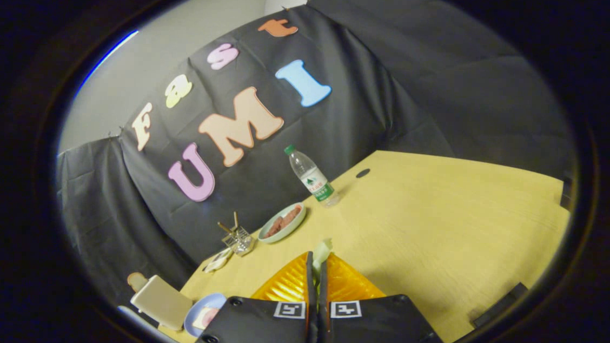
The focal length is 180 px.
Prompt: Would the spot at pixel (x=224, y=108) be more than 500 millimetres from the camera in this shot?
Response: yes

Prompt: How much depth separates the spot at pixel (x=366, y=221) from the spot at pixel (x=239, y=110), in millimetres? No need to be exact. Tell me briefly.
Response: Around 491 millimetres, I think.

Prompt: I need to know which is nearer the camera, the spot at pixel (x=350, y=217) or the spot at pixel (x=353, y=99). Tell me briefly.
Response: The spot at pixel (x=350, y=217) sits closer.

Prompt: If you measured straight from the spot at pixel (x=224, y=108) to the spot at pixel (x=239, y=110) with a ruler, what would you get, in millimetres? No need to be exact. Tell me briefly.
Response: Best guess: 96 millimetres.

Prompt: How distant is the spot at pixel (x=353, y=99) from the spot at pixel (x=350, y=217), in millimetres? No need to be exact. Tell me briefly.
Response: That's roughly 631 millimetres.

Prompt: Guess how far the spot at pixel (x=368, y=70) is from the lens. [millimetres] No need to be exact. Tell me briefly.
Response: 707 millimetres, roughly.

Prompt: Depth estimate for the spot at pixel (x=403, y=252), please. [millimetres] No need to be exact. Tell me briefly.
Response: Roughly 191 millimetres from the viewpoint.

